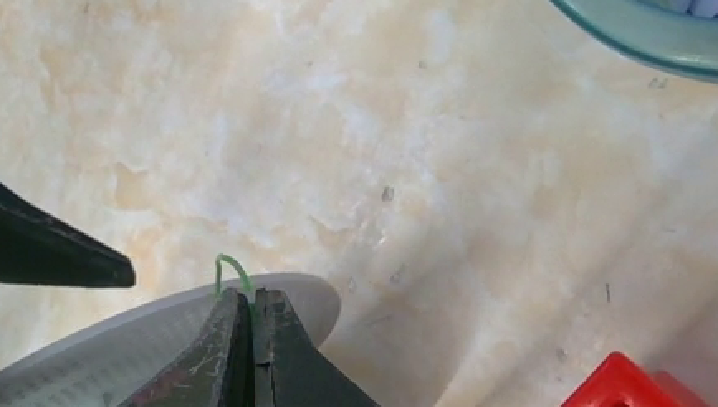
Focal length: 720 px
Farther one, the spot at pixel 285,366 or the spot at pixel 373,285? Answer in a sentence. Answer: Between the spot at pixel 285,366 and the spot at pixel 373,285, the object deeper in the scene is the spot at pixel 373,285.
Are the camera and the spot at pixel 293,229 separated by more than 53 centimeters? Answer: no
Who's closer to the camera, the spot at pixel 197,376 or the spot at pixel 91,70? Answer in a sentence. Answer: Comparing the spot at pixel 197,376 and the spot at pixel 91,70, the smaller distance from the camera belongs to the spot at pixel 197,376.
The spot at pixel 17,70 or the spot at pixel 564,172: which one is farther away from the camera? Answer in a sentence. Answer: Between the spot at pixel 564,172 and the spot at pixel 17,70, the one that lies farther from the camera is the spot at pixel 17,70.
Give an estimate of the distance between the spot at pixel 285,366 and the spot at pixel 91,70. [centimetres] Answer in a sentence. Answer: The real-world distance between the spot at pixel 285,366 and the spot at pixel 91,70 is approximately 41.6 centimeters.
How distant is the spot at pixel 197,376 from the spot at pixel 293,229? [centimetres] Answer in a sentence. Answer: Taking depth into account, the spot at pixel 293,229 and the spot at pixel 197,376 are 27.9 centimeters apart.
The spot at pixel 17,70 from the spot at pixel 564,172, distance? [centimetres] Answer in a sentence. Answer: Measured in 3D, the distance from the spot at pixel 17,70 to the spot at pixel 564,172 is 39.8 centimeters.
